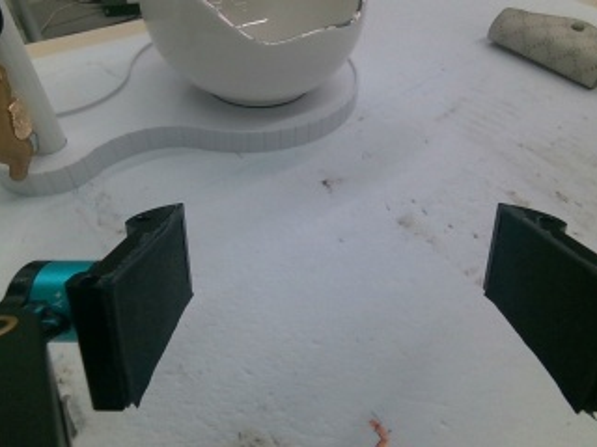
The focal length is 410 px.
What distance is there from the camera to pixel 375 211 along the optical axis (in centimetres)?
22.8

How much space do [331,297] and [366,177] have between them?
9.0 cm

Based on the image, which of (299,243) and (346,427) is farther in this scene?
(299,243)

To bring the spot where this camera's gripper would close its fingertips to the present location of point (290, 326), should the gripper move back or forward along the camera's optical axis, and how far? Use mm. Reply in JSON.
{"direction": "forward", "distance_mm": 63}

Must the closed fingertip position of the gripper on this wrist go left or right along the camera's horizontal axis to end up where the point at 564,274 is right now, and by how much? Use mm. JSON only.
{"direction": "right", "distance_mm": 42}

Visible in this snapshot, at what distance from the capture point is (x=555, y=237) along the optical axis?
0.277 feet

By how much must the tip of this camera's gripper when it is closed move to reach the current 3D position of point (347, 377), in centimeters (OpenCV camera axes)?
(0.9, 5.6, 5.0)

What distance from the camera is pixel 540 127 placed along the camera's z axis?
299 mm

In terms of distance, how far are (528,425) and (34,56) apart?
1.349ft

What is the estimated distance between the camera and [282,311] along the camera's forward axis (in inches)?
7.12

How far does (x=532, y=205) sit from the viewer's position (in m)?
0.24

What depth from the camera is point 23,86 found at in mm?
194

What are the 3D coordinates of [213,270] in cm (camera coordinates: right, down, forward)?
(-4.0, 2.3, 19.3)

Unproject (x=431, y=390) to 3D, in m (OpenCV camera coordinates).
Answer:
(0.053, 0.067, 0.161)

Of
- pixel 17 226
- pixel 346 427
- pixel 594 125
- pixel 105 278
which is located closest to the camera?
pixel 105 278

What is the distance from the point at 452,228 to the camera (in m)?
0.22

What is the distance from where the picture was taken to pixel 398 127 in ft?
0.94

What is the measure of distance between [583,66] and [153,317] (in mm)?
401

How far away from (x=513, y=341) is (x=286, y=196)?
135mm

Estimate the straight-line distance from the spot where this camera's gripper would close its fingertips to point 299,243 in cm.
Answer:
9.7

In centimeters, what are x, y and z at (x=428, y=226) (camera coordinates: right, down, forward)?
(7.2, 0.2, 22.3)

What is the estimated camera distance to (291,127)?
0.26 metres

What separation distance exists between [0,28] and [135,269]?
0.16 meters

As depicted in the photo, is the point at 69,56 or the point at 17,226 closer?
the point at 17,226

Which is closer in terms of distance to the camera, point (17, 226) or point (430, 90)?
point (17, 226)

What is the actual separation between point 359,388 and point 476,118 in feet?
0.76

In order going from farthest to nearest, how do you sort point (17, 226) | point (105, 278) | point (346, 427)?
point (17, 226)
point (346, 427)
point (105, 278)
